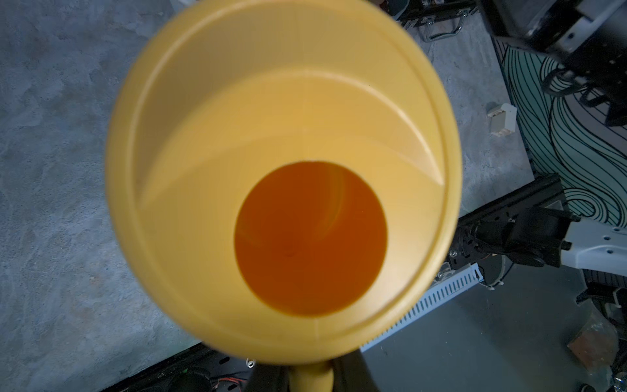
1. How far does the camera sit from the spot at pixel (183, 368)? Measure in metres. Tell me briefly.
The spot at pixel (183, 368) sits 0.321 m from the camera.
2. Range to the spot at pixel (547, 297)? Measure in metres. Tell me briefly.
Seen from the camera, the spot at pixel (547, 297) lies at a depth of 0.521 m.
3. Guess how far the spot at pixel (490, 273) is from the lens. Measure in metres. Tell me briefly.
The spot at pixel (490, 273) appears at a camera distance of 0.483 m.
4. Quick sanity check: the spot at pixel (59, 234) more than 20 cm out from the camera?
yes
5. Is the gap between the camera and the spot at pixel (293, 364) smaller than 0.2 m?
yes
